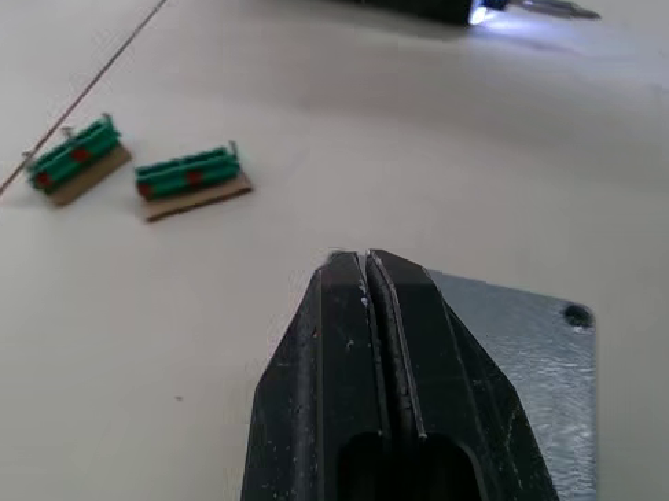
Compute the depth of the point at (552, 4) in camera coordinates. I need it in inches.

13.8 inches.

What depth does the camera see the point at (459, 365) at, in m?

0.066 meters.

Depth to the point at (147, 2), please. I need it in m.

0.367 meters.

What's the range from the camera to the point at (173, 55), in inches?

12.9 inches.

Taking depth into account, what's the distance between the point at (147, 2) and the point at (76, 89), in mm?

104 millimeters.

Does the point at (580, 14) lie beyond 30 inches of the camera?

No.

